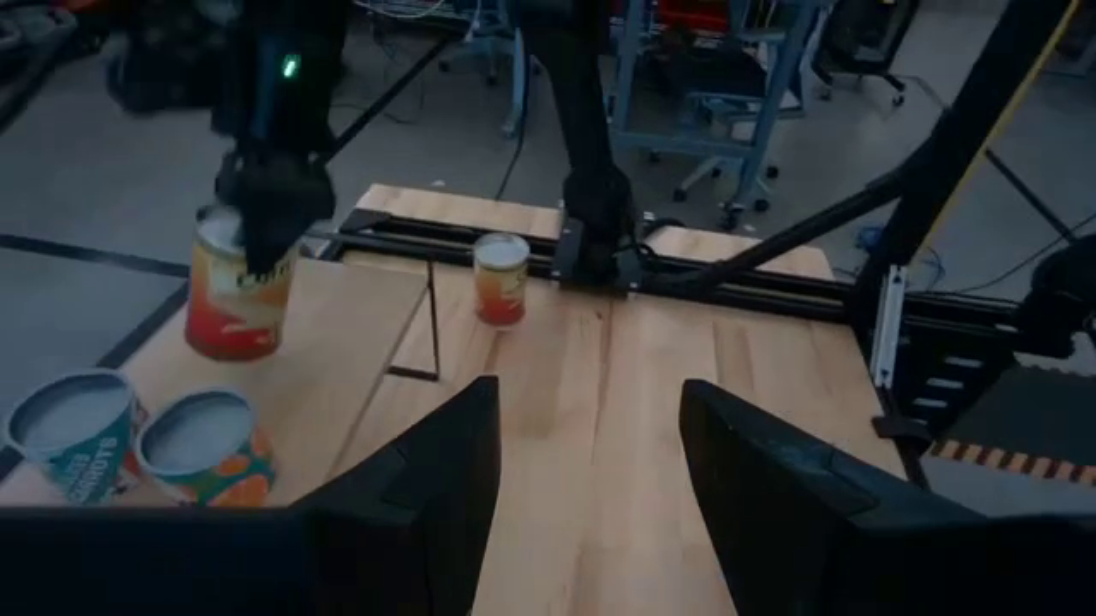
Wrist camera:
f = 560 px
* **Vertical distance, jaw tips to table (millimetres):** 413
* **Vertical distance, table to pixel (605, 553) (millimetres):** 0
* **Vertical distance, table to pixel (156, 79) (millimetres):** 382
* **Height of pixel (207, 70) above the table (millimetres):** 384
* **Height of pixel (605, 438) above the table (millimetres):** 0
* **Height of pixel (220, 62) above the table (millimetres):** 387
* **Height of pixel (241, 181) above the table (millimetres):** 348
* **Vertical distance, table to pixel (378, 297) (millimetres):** 151
